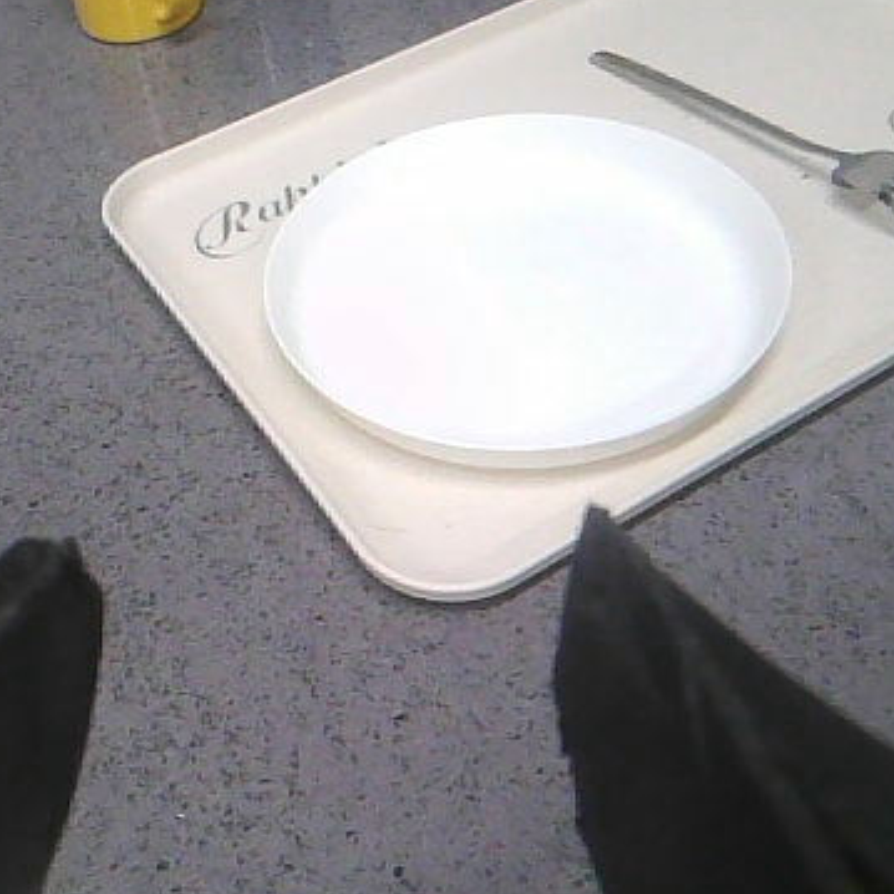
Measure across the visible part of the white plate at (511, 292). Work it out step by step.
Physical size ≈ 18.1 cm
Edge pixels: (265, 291), (788, 291)
Apparent size = 788 - 265 = 523 px
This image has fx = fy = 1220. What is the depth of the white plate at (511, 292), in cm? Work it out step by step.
Distance from the camera = focal length * physical size / apparent size = 1220 * 18.1 / 523 = 42.2 cm
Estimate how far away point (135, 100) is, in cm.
58.5
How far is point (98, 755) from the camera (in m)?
0.333
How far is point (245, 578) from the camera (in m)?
0.371
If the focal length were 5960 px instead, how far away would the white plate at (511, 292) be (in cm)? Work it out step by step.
Distance from the camera = focal length * physical size / apparent size = 5960 * 18.1 / 523 = 206.3 cm
